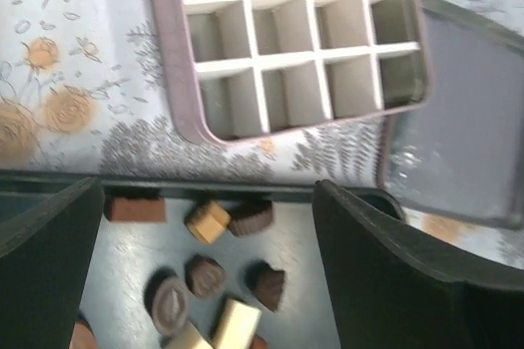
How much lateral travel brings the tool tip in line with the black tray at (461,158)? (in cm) 23.0 to the right
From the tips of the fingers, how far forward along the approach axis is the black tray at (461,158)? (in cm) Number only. 15.5
